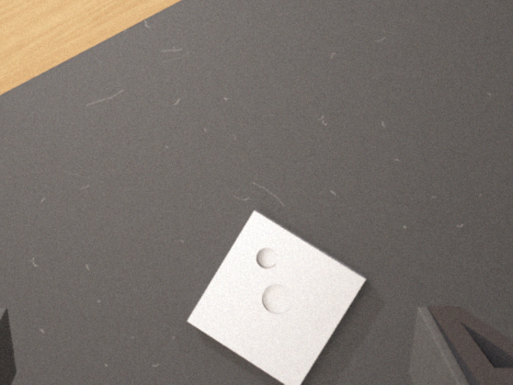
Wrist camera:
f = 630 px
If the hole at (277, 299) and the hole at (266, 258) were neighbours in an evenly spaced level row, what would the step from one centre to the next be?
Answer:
3 cm
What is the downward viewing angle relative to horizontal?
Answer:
86°
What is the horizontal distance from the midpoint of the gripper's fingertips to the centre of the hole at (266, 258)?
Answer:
3 cm
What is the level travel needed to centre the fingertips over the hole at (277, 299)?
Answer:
6 cm
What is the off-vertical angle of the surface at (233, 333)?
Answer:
90°
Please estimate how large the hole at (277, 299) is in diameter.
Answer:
2 cm
